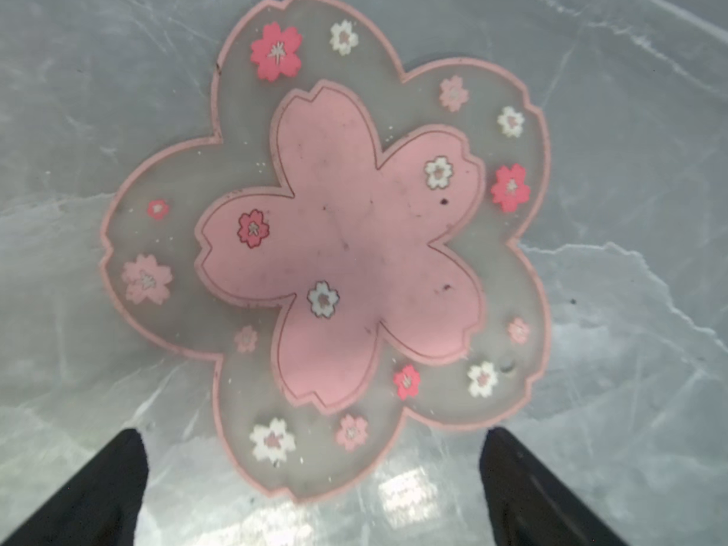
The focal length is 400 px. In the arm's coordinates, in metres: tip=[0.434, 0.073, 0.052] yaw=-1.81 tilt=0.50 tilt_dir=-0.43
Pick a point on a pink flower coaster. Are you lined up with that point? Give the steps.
Pink flower coaster: at (332, 269)
Where the gripper would land: (296, 387)
Offset right in the picture ≈ 0.012 m
Offset up in the picture ≈ 0.037 m
Picture right, in the arm's axes = (cos(yaw), sin(yaw)) = (cos(-1.81), sin(-1.81)) = (-0.237, -0.972)
Picture up, in the arm's axes = (-sin(yaw), cos(yaw)) = (0.972, -0.237)
Move = offset right · picture right + offset up · picture up = 0.012 · (-0.237, -0.972) + 0.037 · (0.972, -0.237) = (0.033, -0.020) m
Target = tip + move = (0.434, 0.073) + (0.033, -0.020) = (0.467, 0.053) m
Length of the move = √(0.033² + (-0.020)²) = 0.039 m
Lined up (within 0.02 m)? 0.039 ≥ 0.02, so no
